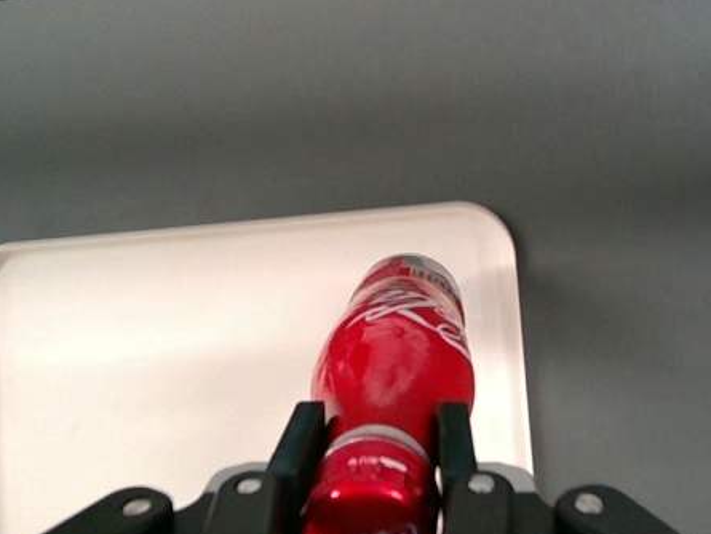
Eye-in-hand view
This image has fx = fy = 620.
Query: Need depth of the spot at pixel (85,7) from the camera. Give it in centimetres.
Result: 42.4 cm
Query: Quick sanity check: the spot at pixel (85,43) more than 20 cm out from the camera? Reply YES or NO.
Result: YES
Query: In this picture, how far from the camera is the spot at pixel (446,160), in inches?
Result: 14.8 in
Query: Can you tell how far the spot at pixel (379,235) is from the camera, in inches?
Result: 15.2 in
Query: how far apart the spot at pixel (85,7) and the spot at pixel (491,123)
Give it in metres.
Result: 0.287 m
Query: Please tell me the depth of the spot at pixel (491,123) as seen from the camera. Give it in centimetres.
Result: 36.9 cm
